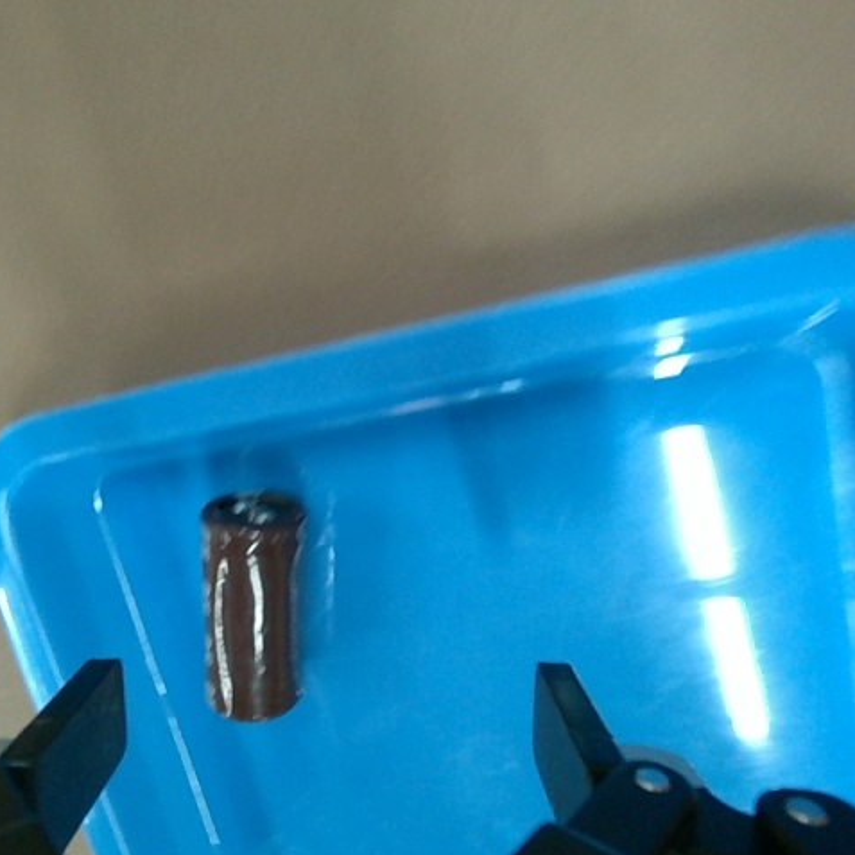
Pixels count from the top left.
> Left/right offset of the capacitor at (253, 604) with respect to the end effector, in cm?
left by 2.3 cm
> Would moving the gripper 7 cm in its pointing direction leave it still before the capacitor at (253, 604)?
no
